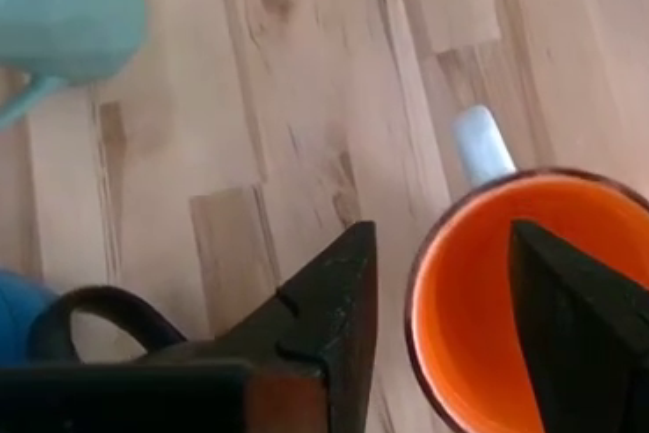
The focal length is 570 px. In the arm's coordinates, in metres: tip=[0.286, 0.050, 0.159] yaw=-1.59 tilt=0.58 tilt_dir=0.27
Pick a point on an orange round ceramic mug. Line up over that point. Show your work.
Orange round ceramic mug: pixel (463, 347)
Spot straight below the gripper: (471, 253)
Error right in the image ~ -0.002 m
Error up in the image ~ -0.029 m
Image right, in the arm's axes = (cos(yaw), sin(yaw)) = (cos(-1.59), sin(-1.59)) = (-0.019, -1.000)
Image up, in the arm's axes = (-sin(yaw), cos(yaw)) = (1.000, -0.019)
Move = error right * image right + error up * image up = -0.002 * (-0.019, -1.000) + (-0.029) * (1.000, -0.019) = (-0.029, 0.003) m
New position = tip + move = (0.286, 0.050) + (-0.029, 0.003) = (0.257, 0.053) m
Distance to move = sqrt((-0.029)**2 + 0.003**2) = 0.029 m
Lined up before moving (within 0.02 m)? 0.029 >= 0.02, so no
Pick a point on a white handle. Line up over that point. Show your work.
White handle: pixel (486, 161)
Spot straight below the gripper: (471, 253)
Error right in the image ~ 0.005 m
Error up in the image ~ 0.030 m
Image right, in the arm's axes = (cos(yaw), sin(yaw)) = (cos(-1.59), sin(-1.59)) = (-0.019, -1.000)
Image up, in the arm's axes = (-sin(yaw), cos(yaw)) = (1.000, -0.019)
Move = error right * image right + error up * image up = 0.005 * (-0.019, -1.000) + 0.030 * (1.000, -0.019) = (0.030, -0.006) m
New position = tip + move = (0.286, 0.050) + (0.030, -0.006) = (0.316, 0.044) m
Distance to move = sqrt(0.030**2 + (-0.006)**2) = 0.031 m
Lined up before moving (within 0.02 m)? 0.031 >= 0.02, so no
